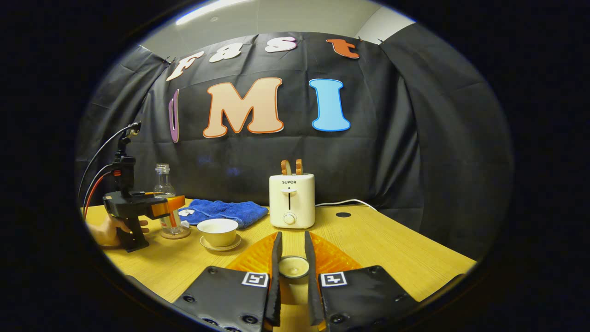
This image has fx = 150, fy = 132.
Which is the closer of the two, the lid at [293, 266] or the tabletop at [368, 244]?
It looks like the lid is nearer.
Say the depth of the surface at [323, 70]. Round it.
The surface at [323, 70] sits about 57 centimeters away.
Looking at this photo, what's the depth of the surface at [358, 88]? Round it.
Approximately 57 centimeters.
